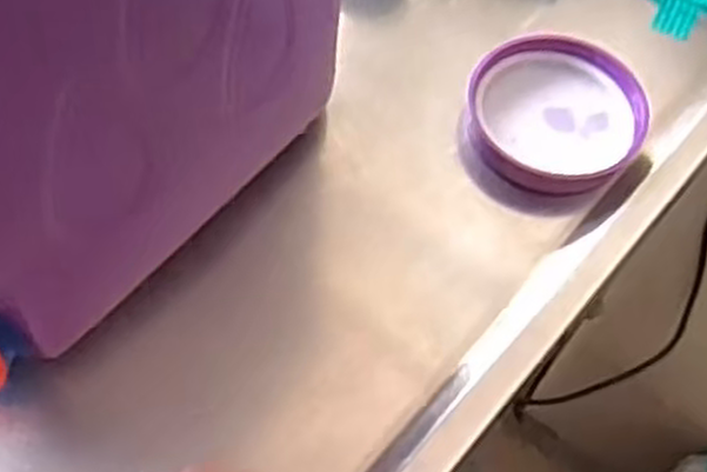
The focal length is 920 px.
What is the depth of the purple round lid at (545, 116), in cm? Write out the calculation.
Endpoints: (464, 116), (650, 116)
Physical span ≈ 12.6 cm
Apparent span = 650 − 464 = 186 px
Distance from the camera = focal length × physical span / apparent span = 920 × 12.6 / 186 = 62.3 cm
